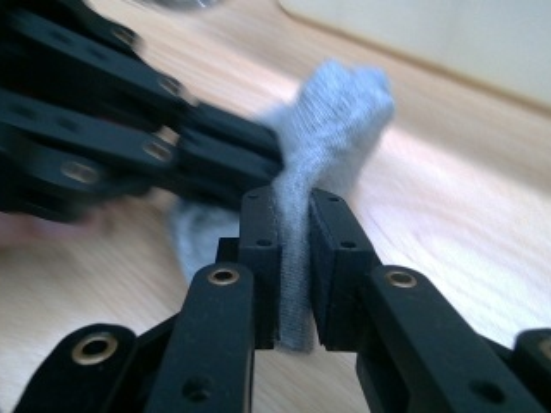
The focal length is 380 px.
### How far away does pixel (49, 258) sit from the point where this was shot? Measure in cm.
14.5cm.

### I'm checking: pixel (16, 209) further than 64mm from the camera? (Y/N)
Y.

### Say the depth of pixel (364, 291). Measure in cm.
7.1cm.

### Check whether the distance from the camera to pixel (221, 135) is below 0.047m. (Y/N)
N.

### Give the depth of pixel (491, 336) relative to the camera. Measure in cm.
12.1cm.

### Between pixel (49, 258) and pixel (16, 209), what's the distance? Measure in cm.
6.1cm.

